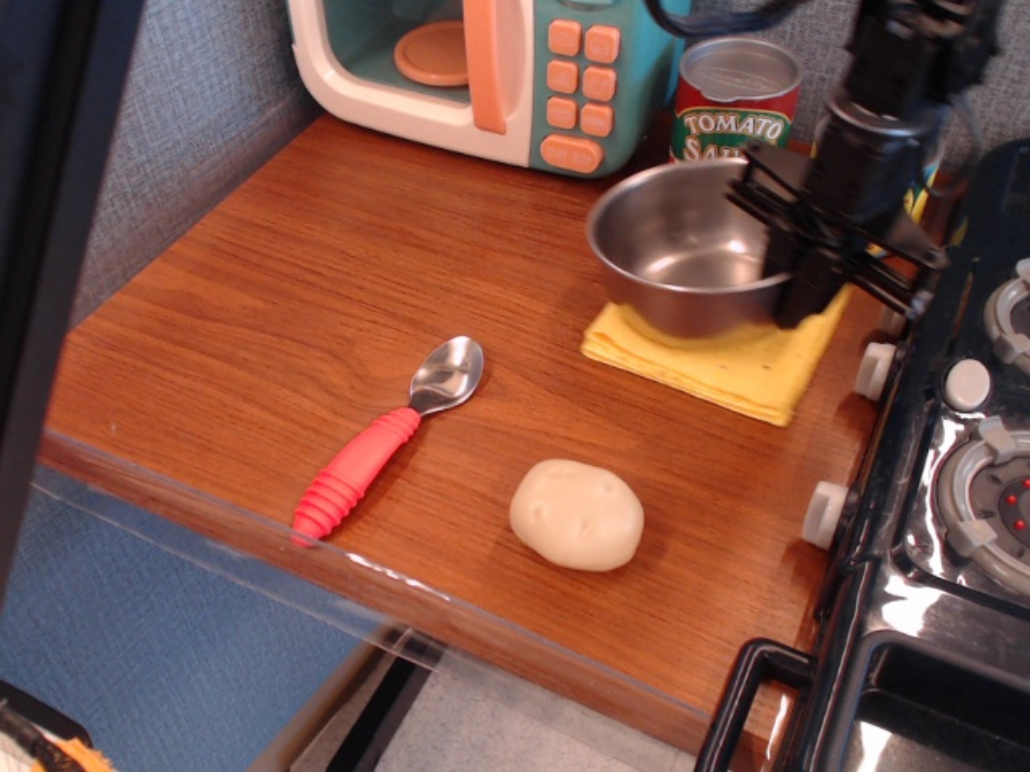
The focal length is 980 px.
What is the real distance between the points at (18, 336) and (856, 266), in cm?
35.4
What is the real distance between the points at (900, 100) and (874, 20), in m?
0.031
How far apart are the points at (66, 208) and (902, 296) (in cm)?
35.0
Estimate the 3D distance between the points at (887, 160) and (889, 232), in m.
0.032
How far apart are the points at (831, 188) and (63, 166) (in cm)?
33.5
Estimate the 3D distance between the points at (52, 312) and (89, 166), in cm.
2.2
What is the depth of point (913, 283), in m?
0.401
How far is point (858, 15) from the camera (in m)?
0.365
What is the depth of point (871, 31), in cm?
36.0
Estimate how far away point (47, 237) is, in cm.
13.4
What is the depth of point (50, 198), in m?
0.132
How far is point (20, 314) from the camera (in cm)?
13.7
